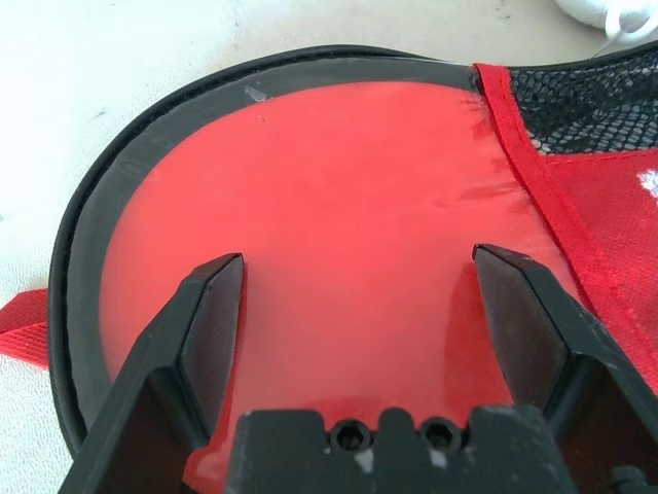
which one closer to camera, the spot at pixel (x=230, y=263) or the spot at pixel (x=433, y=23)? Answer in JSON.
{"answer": "spot at pixel (x=230, y=263)"}
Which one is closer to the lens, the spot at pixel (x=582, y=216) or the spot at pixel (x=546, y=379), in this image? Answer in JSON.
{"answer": "spot at pixel (x=546, y=379)"}
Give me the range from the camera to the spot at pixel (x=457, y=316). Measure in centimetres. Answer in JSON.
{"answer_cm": 12}
